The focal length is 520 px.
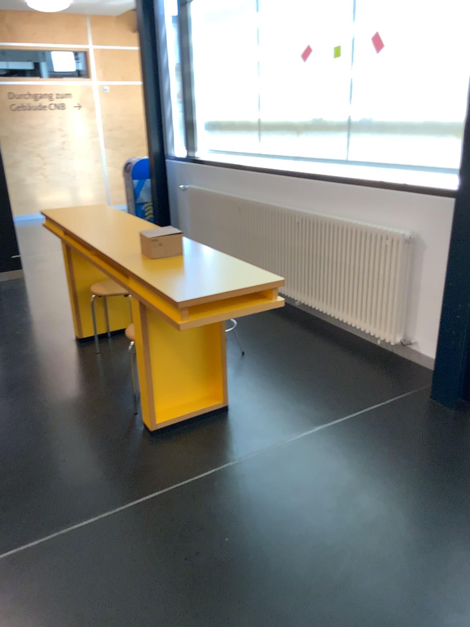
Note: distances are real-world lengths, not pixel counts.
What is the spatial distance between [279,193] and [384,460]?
2493mm

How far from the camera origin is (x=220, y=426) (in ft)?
9.00

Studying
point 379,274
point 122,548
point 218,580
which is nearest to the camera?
point 218,580

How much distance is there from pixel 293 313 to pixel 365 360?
0.93 m

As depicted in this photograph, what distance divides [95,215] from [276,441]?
2065mm

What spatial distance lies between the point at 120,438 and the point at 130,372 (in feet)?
2.40

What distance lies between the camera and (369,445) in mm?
2547

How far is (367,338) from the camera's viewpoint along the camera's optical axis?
3.66 meters

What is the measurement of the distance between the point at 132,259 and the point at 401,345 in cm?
186

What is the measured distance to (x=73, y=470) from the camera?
2.42 meters

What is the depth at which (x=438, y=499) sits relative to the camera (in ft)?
7.17

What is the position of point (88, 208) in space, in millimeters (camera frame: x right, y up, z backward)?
(-1108, 748, -3926)

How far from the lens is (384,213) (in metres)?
3.34

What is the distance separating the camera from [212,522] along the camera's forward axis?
209 cm

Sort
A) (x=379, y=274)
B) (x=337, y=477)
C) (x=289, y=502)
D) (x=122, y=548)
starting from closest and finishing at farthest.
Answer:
(x=122, y=548) → (x=289, y=502) → (x=337, y=477) → (x=379, y=274)

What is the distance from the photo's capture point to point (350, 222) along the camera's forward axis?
355 cm

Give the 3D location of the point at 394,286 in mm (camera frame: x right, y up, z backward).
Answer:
(1015, 127, -3275)

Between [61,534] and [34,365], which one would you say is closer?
[61,534]

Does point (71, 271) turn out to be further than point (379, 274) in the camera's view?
Yes

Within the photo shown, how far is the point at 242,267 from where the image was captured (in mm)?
2326

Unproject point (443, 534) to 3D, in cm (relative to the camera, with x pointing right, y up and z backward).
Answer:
(82, -89, -201)

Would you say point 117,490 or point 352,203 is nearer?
point 117,490

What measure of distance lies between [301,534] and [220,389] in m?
1.06
